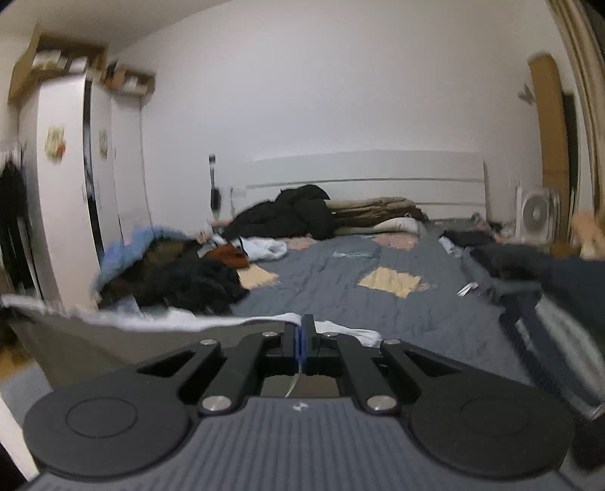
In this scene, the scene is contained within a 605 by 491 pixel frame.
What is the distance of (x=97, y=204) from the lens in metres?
1.76

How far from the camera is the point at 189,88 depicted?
6.640 feet

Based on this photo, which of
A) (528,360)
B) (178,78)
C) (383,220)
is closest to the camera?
(528,360)

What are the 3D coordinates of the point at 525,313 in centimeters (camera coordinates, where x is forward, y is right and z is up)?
(43.0, 46.9, -12.5)

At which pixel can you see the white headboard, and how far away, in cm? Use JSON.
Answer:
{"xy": [363, 181], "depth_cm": 183.1}

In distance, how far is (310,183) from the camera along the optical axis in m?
1.94

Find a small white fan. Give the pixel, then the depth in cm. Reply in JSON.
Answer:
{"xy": [535, 217], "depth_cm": 133.1}

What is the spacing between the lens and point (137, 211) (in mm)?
2339

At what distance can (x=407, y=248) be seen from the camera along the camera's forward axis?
1292mm

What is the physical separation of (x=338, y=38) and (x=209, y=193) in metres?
1.65

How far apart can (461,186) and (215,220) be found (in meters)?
1.93

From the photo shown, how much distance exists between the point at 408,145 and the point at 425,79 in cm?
54.3

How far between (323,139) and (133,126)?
71.80 inches

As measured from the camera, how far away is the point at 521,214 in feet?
4.46

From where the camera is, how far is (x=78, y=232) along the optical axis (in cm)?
158.6

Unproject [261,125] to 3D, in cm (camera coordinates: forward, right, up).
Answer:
(197.4, -29.0, 97.0)

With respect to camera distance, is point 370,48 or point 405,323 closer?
point 405,323

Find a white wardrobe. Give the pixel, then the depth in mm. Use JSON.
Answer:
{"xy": [64, 181], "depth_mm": 1440}

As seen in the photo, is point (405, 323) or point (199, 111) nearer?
point (405, 323)

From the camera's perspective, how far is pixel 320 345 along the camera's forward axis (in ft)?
0.32
